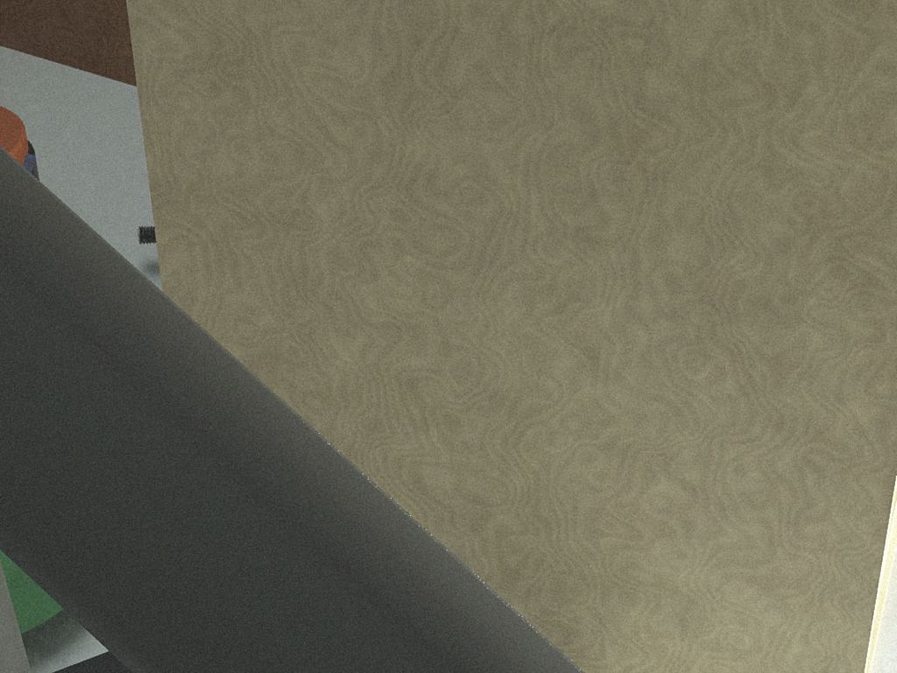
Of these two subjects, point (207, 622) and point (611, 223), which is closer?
point (207, 622)

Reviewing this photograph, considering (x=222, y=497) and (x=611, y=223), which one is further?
(x=611, y=223)

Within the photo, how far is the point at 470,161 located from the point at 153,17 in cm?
13.4

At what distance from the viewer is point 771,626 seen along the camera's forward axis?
0.960 metres

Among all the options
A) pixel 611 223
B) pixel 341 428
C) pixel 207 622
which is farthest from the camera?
pixel 341 428

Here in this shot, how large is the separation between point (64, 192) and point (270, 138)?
1.955 feet

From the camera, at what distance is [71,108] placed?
59.50 inches

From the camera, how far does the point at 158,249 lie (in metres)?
0.925

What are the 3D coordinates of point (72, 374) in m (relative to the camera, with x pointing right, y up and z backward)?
(-0.089, -0.009, -0.525)

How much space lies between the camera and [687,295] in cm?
85.8

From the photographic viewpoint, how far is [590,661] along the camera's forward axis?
3.310 ft

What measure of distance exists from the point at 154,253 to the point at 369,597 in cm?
89.2

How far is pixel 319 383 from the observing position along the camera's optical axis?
947mm

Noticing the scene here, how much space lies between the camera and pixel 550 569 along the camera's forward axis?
0.978 m

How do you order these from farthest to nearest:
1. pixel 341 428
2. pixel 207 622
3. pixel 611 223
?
pixel 341 428 → pixel 611 223 → pixel 207 622

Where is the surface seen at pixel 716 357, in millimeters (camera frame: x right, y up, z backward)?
(106, -8, -873)

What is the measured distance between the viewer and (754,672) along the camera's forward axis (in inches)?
38.65

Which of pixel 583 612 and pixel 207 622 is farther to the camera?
pixel 583 612

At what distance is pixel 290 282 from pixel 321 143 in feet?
0.249

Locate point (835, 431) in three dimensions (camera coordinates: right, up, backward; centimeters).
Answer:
(15.4, -3.8, -87.9)

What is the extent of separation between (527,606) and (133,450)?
498 mm

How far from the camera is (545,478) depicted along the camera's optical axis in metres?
0.944

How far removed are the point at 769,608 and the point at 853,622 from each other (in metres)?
0.036
